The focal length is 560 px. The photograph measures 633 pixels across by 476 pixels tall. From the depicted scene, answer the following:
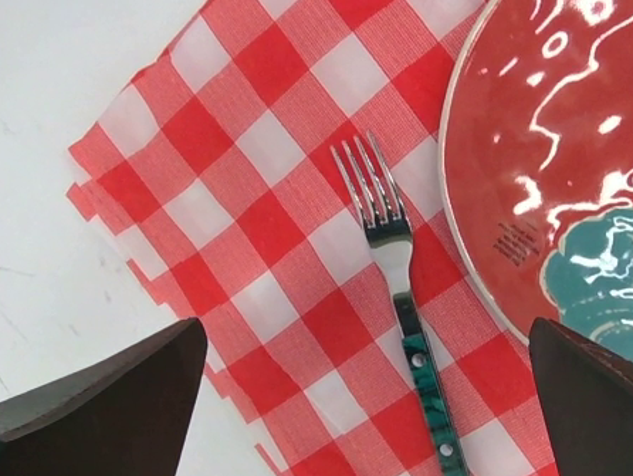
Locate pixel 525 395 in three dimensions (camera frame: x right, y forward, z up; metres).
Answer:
(0.098, 0.249, -0.074)

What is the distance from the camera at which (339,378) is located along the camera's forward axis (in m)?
0.289

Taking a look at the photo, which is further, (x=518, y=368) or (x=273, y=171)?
(x=273, y=171)

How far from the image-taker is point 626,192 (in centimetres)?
22.6

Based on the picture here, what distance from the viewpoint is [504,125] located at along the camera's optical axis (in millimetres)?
240

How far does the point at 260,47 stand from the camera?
295mm

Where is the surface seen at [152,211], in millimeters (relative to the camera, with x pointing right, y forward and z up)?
(-91, 321, 15)

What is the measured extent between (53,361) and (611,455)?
1.194 ft

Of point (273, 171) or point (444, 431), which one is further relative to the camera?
point (273, 171)

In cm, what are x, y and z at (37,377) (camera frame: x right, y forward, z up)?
(-18.5, 38.3, -9.3)

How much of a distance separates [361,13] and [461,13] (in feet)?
0.162

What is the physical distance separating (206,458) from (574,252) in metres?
0.235

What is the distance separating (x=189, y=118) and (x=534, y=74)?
7.05 inches

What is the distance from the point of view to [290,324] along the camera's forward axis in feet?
0.986

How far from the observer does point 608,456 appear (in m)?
0.095

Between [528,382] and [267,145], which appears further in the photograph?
[267,145]

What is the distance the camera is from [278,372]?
0.304m

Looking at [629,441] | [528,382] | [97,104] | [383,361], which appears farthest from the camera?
[97,104]

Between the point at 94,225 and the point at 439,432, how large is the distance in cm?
22.1

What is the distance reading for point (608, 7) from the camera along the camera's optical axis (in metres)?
0.224

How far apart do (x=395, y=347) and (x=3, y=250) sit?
0.905ft

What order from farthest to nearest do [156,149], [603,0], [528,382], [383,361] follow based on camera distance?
[156,149], [383,361], [528,382], [603,0]

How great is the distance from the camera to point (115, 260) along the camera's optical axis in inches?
13.83
